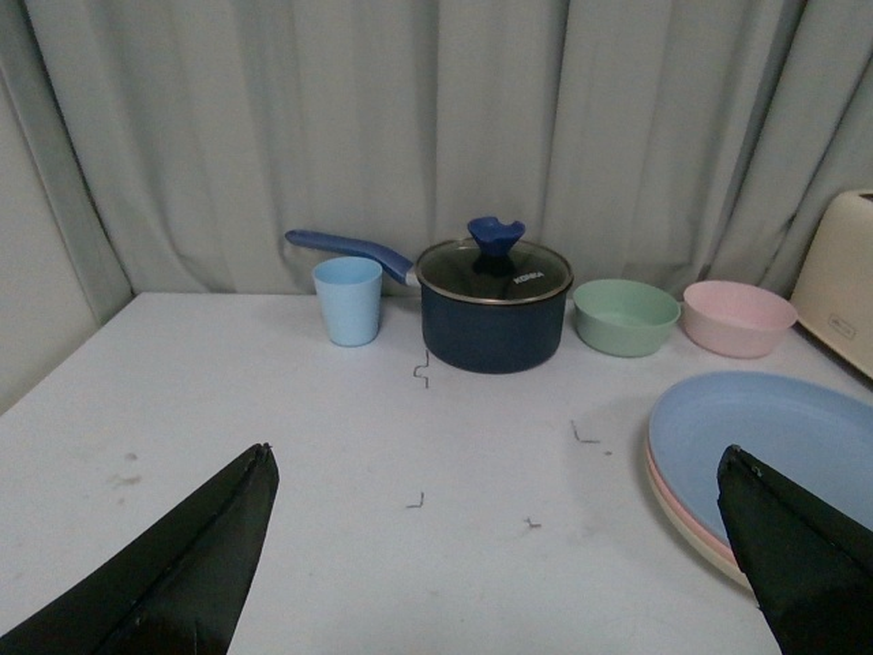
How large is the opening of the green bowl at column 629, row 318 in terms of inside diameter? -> 11.0 cm
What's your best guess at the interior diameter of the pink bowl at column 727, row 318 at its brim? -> 10.9 cm
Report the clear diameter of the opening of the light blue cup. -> 6.6 cm
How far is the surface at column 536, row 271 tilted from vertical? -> 81°
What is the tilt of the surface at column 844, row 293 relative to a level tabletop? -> 90°
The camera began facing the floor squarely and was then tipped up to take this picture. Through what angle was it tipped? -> 60°
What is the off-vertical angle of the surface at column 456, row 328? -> 8°
